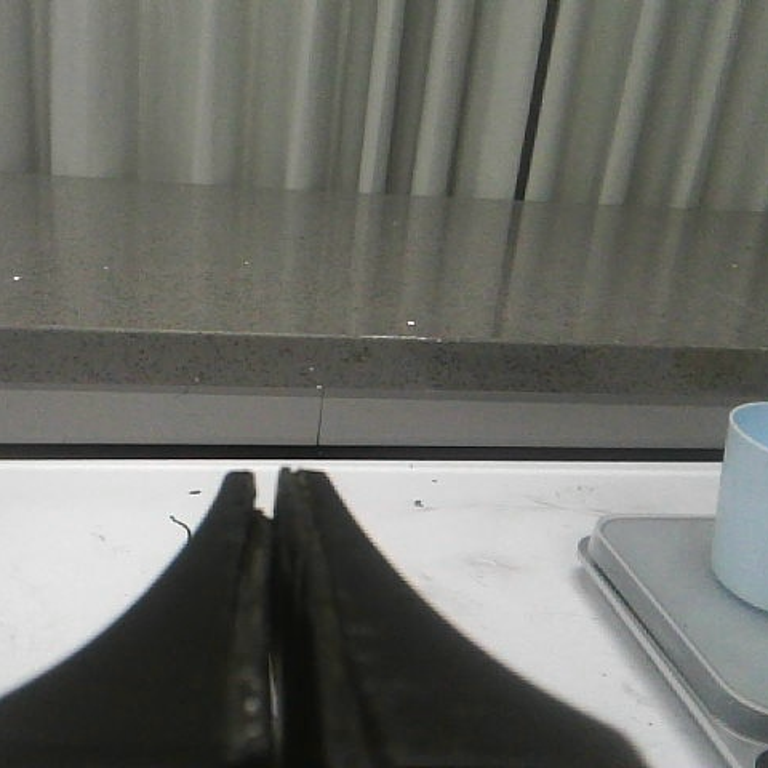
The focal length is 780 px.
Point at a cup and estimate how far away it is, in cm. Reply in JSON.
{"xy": [752, 512], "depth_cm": 36.1}
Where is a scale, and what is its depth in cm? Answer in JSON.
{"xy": [717, 648], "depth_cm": 34.7}
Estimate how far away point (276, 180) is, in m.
1.082
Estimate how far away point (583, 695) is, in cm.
36.6
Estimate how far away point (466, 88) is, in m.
1.037
